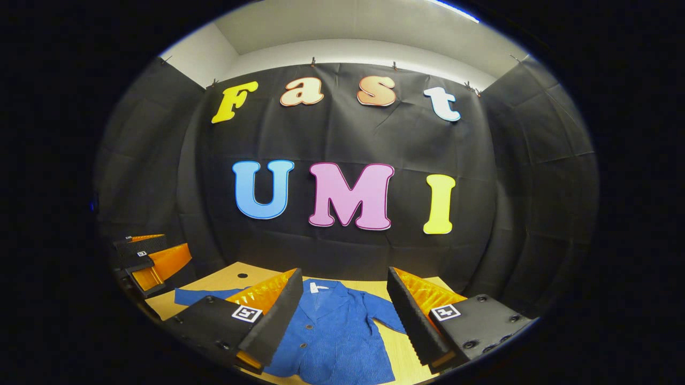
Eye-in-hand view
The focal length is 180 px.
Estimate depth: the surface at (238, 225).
77.2 cm

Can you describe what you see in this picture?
Through a round fisheye view, two black and orange gripper fingers reach over a blue garment on a light wooden table, with another gripper at the left and colourful letters spelling "Fast UMI" on a black curtain behind.

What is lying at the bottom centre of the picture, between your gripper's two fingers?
A blue jacket or shirt

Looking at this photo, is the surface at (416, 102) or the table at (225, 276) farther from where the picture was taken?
The surface at (416, 102)

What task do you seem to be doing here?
Possibly folding or handling clothing

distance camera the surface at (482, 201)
70.5 cm

